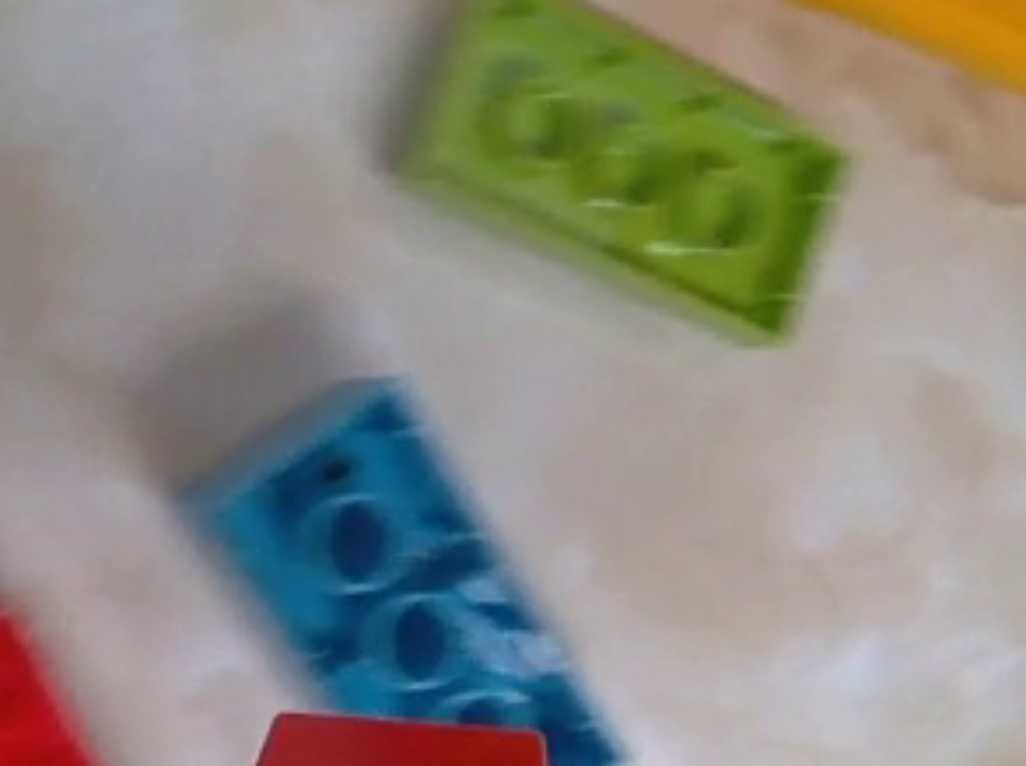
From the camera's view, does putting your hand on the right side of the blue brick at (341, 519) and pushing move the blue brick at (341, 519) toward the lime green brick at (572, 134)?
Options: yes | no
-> no
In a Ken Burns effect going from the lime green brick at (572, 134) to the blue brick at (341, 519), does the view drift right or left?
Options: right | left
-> left
